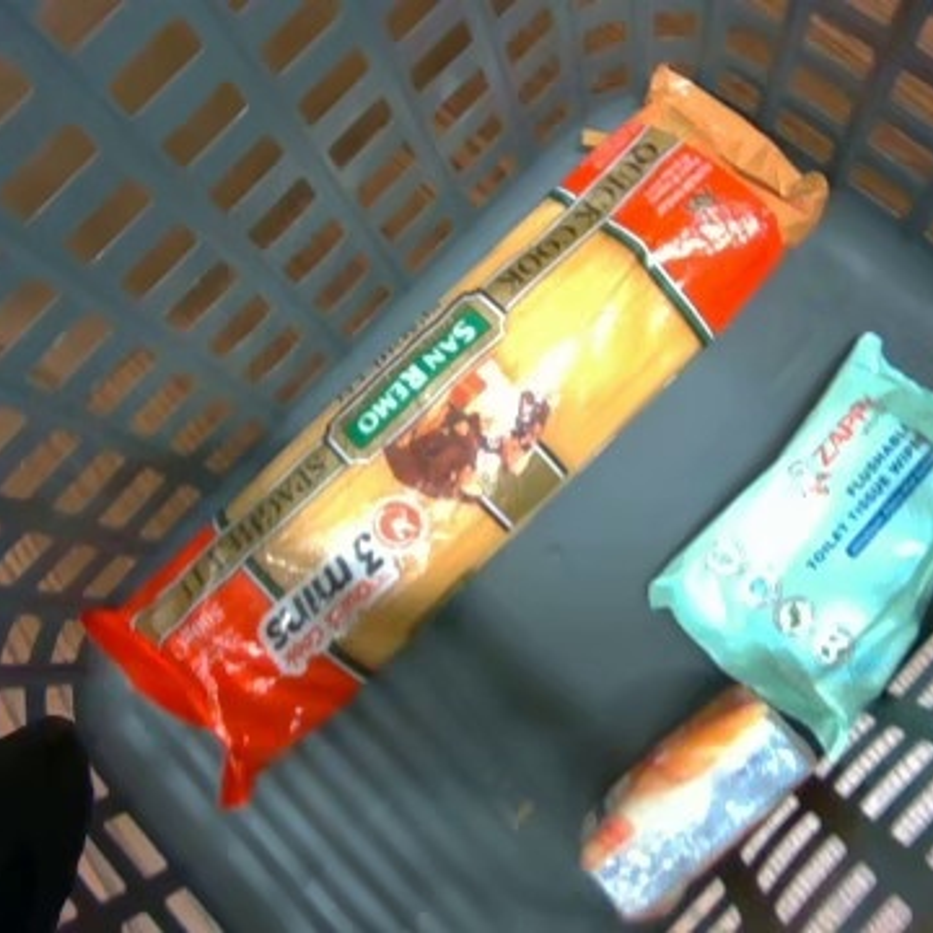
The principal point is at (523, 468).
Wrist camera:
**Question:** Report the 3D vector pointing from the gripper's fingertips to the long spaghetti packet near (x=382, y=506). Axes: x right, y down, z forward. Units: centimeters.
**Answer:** [-4.9, -2.0, 21.0]

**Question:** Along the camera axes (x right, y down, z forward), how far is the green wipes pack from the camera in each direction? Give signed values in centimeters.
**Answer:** [9.5, 4.1, 28.9]

